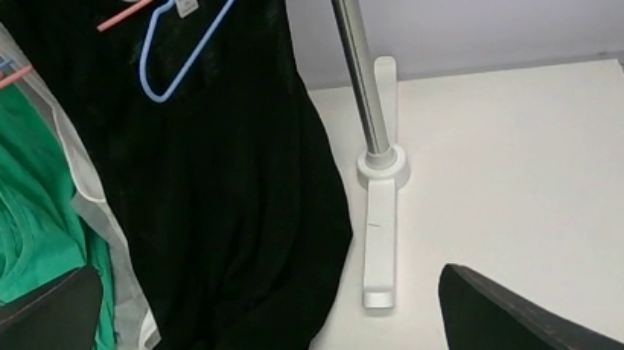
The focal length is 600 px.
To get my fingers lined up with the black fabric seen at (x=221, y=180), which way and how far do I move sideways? Left by 4.6 cm.
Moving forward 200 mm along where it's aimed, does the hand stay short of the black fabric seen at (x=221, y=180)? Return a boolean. True
